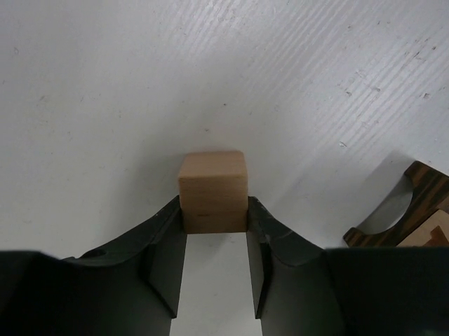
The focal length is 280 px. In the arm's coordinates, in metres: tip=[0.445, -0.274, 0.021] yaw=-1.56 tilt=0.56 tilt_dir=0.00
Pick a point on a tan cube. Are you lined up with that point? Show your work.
Tan cube: at (212, 178)
Going straight down, the gripper lands at: (215, 201)
Gap right in the picture: about 0.000 m
Gap up in the picture: about 0.024 m
Picture right, in the arm's axes = (cos(yaw), sin(yaw)) = (cos(-1.56), sin(-1.56)) = (0.011, -1.000)
Picture up, in the arm's axes = (-sin(yaw), cos(yaw)) = (1.000, 0.011)
Move = gap right * picture right + gap up * picture up = 0.000 * (0.011, -1.000) + 0.024 * (1.000, 0.011) = (0.024, 0.000) m
Target = tip + move = (0.445, -0.274) + (0.024, 0.000) = (0.469, -0.274) m
Length of the move = sqrt(0.024^2 + 0.000^2) = 0.024 m
Lined up (within 0.02 m)? 0.024 >= 0.02, so no
